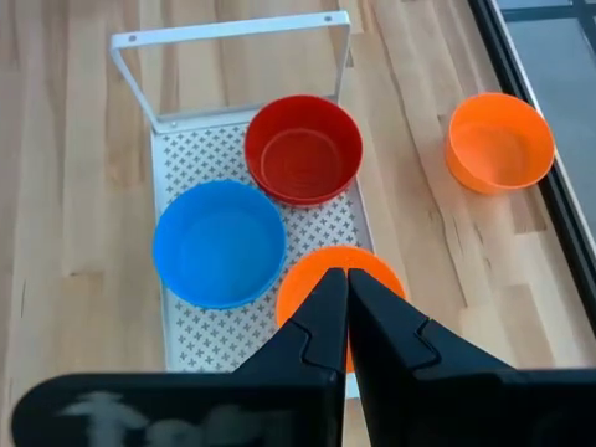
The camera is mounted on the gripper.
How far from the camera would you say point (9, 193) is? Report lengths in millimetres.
445

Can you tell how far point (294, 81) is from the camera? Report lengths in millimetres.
502

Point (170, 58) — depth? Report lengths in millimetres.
508

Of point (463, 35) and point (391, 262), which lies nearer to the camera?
point (391, 262)

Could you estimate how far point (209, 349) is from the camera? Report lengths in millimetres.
396

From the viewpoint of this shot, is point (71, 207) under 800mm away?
Yes.

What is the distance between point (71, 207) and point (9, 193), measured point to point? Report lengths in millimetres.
70

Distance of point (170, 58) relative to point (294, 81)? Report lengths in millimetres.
157

